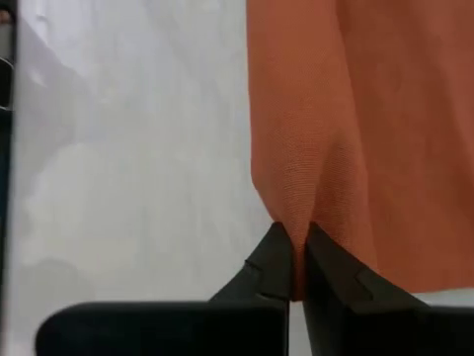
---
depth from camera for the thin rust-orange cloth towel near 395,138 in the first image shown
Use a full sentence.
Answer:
The thin rust-orange cloth towel near 395,138 in the first image shown sits about 0.152 meters away.
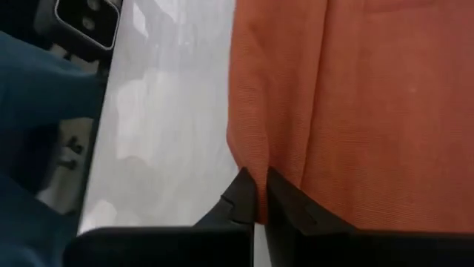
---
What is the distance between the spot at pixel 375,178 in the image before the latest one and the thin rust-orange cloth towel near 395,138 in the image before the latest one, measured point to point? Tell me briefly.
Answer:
Looks like 0.023 meters.
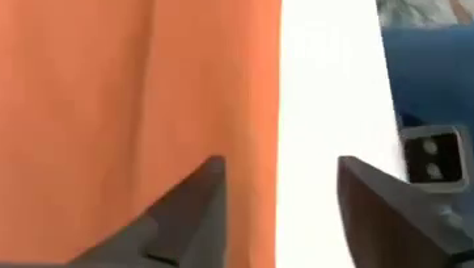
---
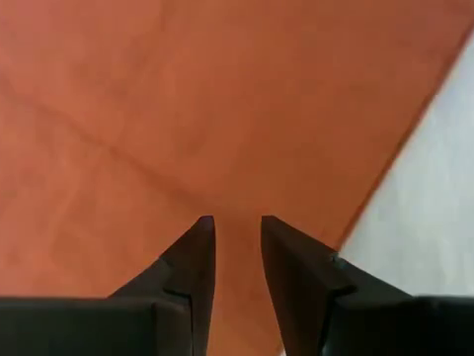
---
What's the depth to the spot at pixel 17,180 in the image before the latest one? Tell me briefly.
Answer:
The depth is 0.139 meters.
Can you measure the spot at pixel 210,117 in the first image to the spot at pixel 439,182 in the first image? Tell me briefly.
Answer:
Around 0.126 meters, point to point.
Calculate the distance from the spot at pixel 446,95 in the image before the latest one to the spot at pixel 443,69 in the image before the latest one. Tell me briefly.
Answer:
I'd say 0.050 meters.
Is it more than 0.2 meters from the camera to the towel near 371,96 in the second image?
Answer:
No
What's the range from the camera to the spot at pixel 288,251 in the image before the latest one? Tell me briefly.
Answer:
It's about 0.229 meters away.
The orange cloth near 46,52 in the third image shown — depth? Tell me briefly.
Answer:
About 0.147 meters.
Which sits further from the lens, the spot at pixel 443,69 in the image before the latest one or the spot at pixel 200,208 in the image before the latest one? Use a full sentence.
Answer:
It's the spot at pixel 443,69 in the image before the latest one.
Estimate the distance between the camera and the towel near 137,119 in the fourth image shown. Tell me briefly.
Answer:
Looks like 0.154 meters.
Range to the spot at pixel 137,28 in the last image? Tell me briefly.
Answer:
It's 0.159 meters away.
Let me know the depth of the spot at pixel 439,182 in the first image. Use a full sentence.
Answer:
The camera is 0.140 meters from the spot at pixel 439,182 in the first image.
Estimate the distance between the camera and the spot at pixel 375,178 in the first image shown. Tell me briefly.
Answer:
0.149 meters, roughly.
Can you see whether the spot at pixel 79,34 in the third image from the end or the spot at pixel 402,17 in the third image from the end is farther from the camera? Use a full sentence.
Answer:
That's the spot at pixel 79,34 in the third image from the end.
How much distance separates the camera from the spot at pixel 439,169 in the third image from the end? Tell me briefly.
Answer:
It's roughly 0.094 meters from the lens.
